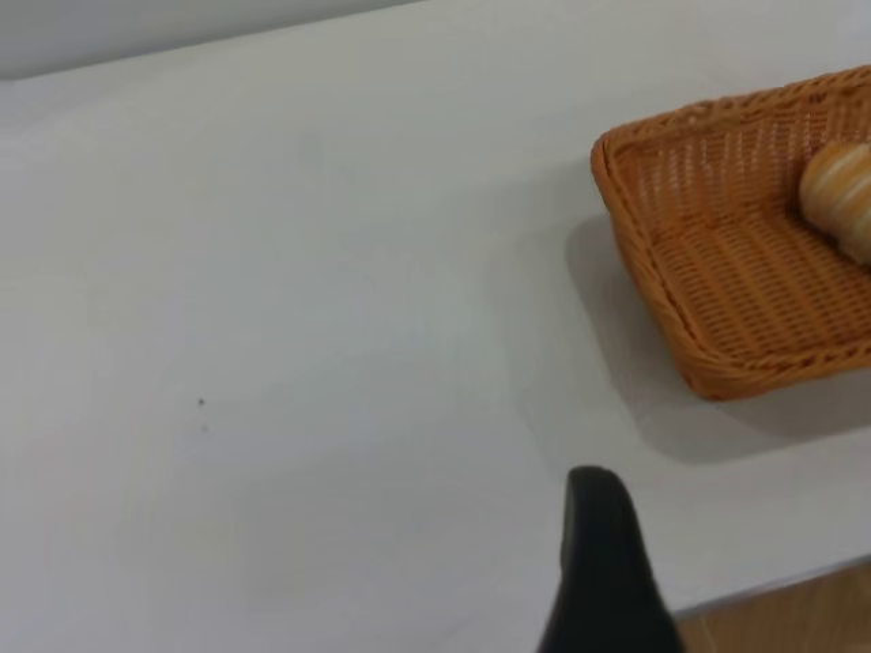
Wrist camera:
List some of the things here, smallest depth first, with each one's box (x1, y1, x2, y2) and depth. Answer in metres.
brown wicker basket: [592, 67, 871, 399], 0.548 m
bread roll: [799, 143, 871, 264], 0.549 m

